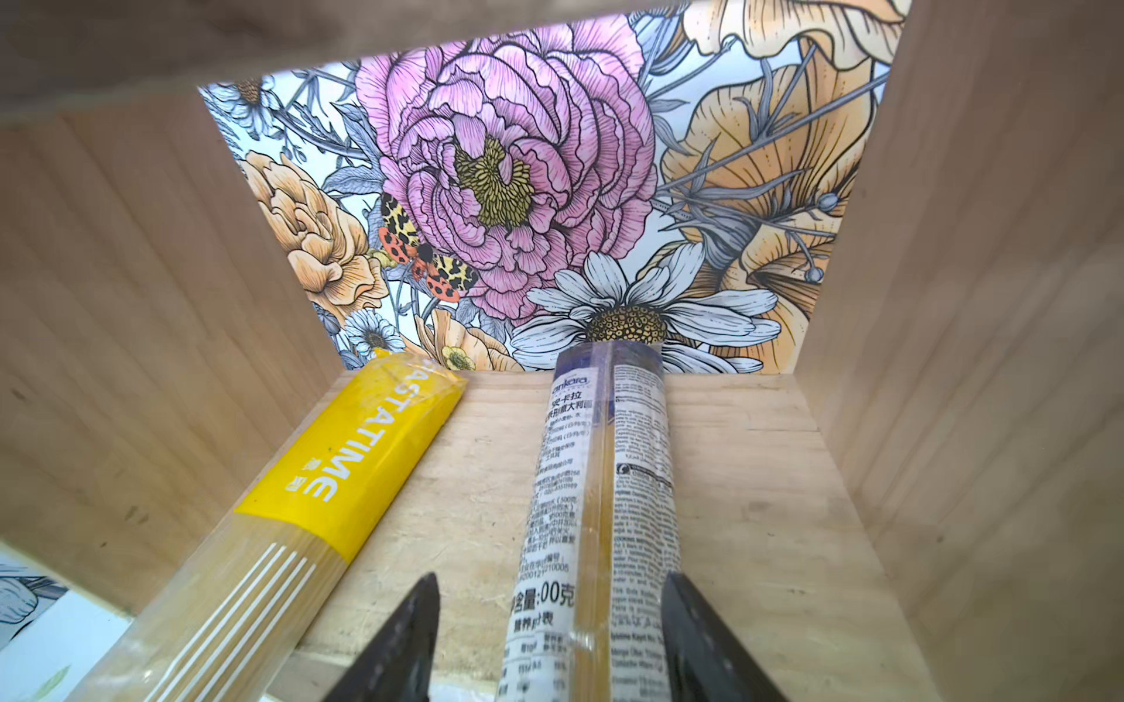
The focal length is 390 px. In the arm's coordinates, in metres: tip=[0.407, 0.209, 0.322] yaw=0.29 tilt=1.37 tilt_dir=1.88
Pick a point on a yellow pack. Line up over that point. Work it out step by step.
Yellow pack: pixel (340, 486)
Going straight down, the gripper lands: below the picture
Gap right in the picture ≈ -0.124 m
Gap up in the picture ≈ 0.093 m
Picture right, in the arm's axes = (cos(yaw), sin(yaw)) = (cos(0.29), sin(0.29)) = (0.958, 0.286)
Picture up, in the arm's axes = (-sin(yaw), cos(yaw)) = (-0.286, 0.958)
Move = gap right × picture right + gap up × picture up = -0.124 × (0.958, 0.286) + 0.093 × (-0.286, 0.958) = (-0.145, 0.054) m
Goal = tip + move = (0.407, 0.209) + (-0.145, 0.054) = (0.262, 0.263) m
Length of the move = √((-0.145)² + 0.054²) = 0.155 m
Lined up before the move (within 0.02 m)? 0.155 ≥ 0.02, so no
